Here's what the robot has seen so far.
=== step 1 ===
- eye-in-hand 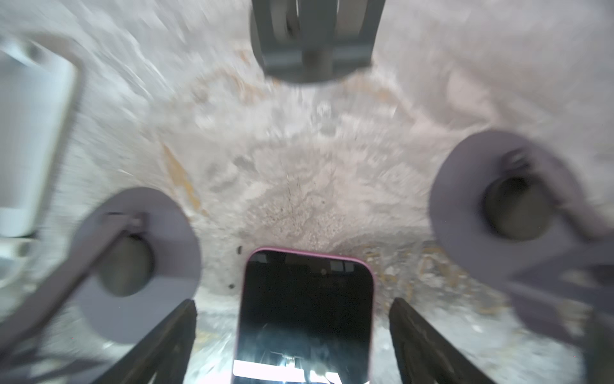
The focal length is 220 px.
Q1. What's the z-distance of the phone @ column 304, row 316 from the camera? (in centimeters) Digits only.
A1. 11.9

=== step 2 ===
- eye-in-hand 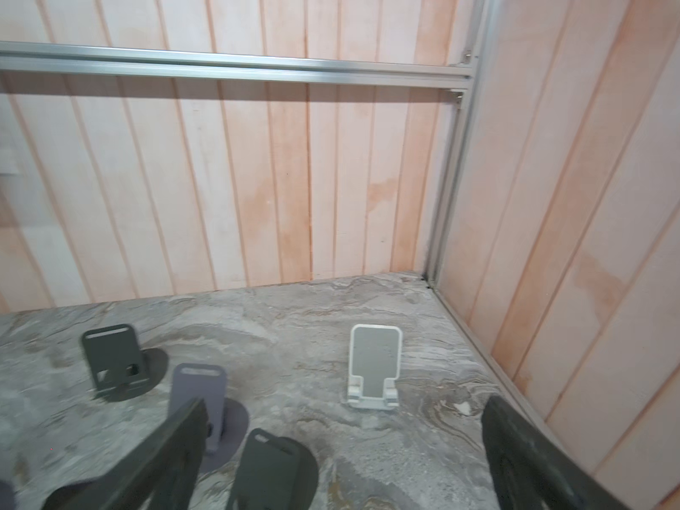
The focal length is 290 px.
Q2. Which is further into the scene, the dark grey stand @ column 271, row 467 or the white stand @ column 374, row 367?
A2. white stand

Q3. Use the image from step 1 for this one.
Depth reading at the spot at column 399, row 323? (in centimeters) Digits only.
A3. 8.6

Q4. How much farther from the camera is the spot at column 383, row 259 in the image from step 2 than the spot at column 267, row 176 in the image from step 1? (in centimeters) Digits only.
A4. 52.4

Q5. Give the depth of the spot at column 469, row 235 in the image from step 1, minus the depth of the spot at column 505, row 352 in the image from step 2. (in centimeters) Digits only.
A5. -37.5

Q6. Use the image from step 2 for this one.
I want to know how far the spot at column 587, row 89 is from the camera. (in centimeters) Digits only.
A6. 33.4

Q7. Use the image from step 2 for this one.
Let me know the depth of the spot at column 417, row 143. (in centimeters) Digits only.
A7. 55.3

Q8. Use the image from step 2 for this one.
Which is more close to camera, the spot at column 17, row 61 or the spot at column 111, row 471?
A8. spot at column 111, row 471

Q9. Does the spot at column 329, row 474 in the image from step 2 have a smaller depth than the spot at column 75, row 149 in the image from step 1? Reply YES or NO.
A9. NO.

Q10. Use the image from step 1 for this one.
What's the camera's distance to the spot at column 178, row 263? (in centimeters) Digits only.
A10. 12.9

